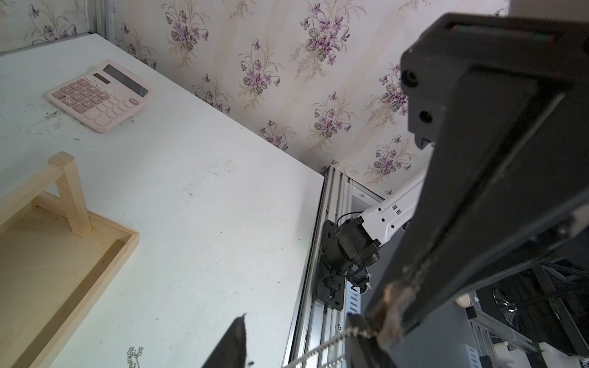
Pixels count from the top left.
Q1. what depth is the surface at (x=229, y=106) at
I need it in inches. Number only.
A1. 29.3

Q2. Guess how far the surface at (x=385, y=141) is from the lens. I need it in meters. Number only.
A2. 0.701

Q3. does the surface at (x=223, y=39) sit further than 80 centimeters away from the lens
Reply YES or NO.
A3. NO.

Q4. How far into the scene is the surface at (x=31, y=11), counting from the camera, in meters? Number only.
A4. 0.528

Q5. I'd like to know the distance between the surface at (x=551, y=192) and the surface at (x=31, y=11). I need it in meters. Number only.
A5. 0.847

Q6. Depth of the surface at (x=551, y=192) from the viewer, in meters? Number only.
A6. 0.055

